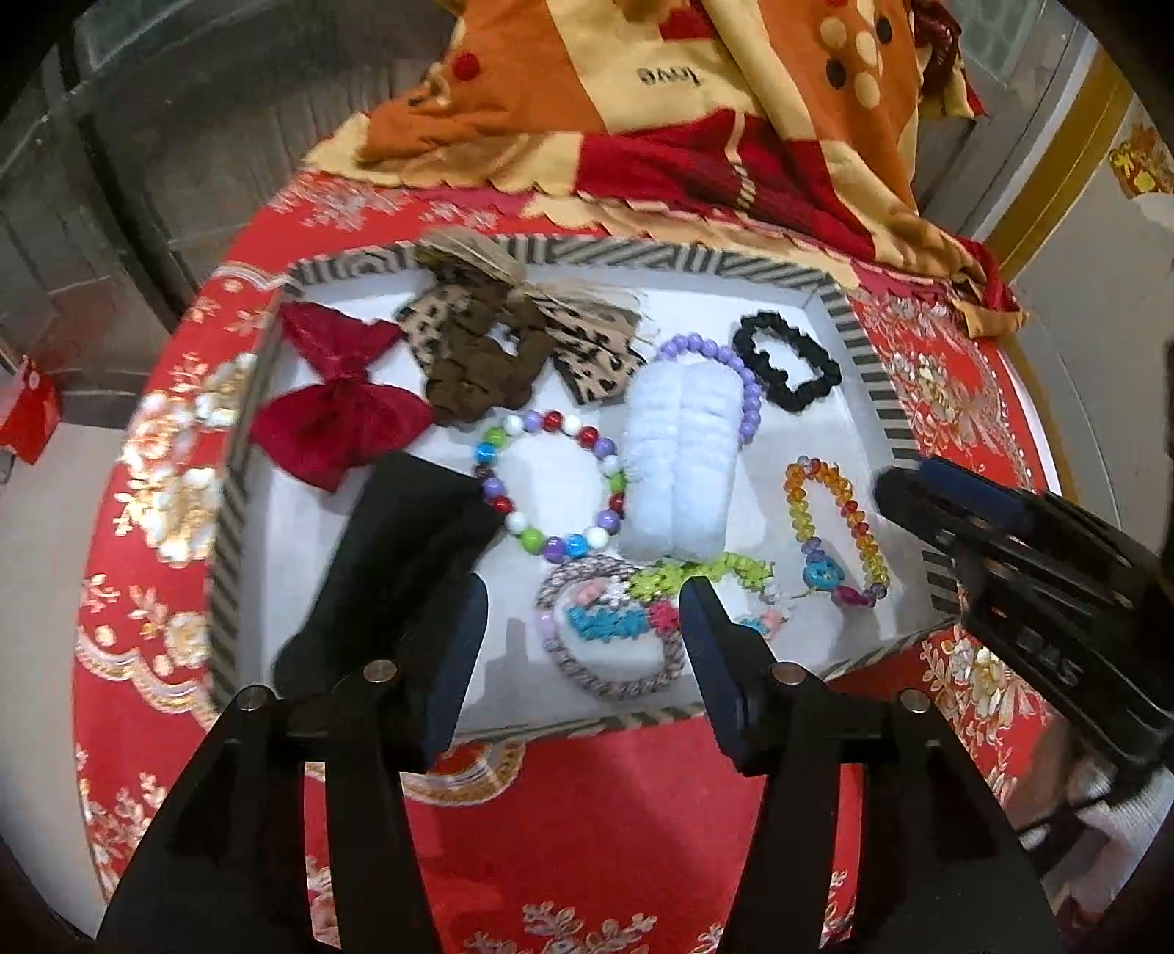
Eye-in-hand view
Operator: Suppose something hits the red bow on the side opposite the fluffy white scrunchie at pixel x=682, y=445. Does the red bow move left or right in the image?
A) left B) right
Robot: B
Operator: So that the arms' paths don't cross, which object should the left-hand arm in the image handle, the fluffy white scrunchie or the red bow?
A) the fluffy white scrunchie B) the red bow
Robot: B
